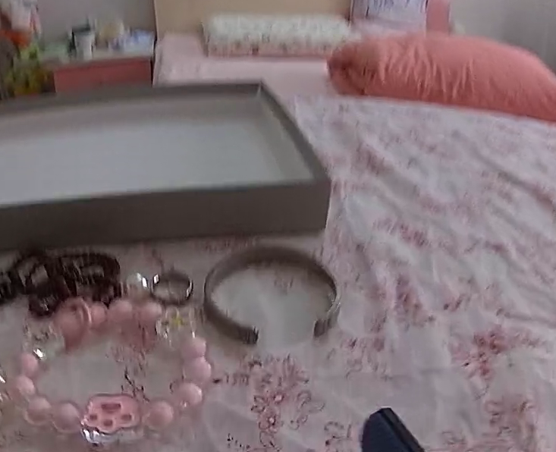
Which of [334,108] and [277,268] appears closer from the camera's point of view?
[277,268]

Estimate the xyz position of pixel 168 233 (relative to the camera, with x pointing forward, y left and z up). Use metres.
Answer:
(0.256, 0.061, -0.004)

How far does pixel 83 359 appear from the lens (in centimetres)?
18.1

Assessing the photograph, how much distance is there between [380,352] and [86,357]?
13.1cm

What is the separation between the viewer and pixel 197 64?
5.451 feet

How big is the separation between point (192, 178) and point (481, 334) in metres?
0.209

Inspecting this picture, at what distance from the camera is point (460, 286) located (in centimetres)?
24.9

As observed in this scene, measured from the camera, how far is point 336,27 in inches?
76.45

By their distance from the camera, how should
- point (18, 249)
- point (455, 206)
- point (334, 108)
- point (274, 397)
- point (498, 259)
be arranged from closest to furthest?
point (274, 397) → point (18, 249) → point (498, 259) → point (455, 206) → point (334, 108)

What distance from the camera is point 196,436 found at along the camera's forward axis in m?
0.160

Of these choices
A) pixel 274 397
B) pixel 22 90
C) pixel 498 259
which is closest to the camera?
pixel 274 397

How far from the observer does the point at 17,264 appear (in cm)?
23.2

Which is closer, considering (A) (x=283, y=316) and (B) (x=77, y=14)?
(A) (x=283, y=316)

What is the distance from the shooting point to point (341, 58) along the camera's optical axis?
1494 mm

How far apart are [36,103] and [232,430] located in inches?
14.21

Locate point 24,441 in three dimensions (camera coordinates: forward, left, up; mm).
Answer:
(146, 95, -82)

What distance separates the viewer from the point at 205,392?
177 millimetres

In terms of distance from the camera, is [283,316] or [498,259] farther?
[498,259]

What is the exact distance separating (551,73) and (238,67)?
108.8 centimetres

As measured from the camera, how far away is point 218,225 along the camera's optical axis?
10.25 inches

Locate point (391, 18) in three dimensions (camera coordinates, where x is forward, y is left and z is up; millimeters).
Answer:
(2041, -575, 983)

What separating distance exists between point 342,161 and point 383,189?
47 millimetres

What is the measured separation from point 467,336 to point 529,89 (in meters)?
1.228
